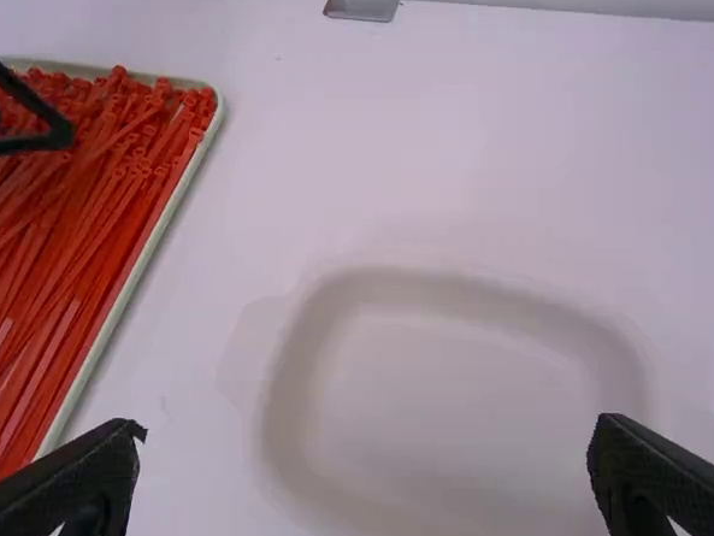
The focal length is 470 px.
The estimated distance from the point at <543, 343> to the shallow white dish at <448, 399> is 6.2 cm.
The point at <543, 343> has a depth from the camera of 26.4 cm.
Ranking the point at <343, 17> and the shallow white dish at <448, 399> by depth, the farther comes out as the point at <343, 17>.
